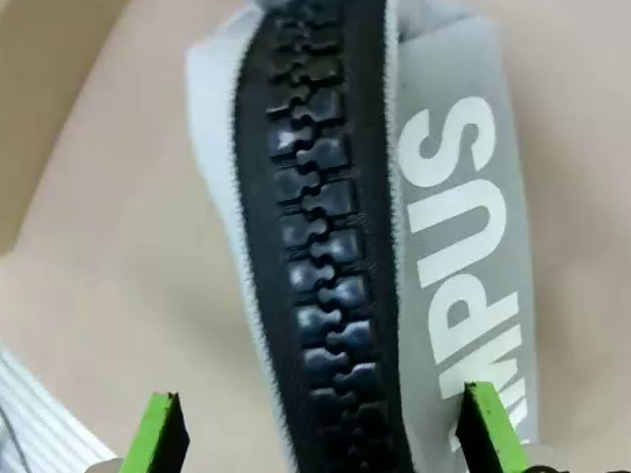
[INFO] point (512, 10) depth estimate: 14.3 cm.
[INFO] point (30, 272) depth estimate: 22.2 cm.
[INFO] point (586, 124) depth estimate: 14.6 cm.
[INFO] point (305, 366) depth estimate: 8.9 cm.
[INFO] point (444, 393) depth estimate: 13.1 cm.
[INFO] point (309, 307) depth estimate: 8.7 cm.
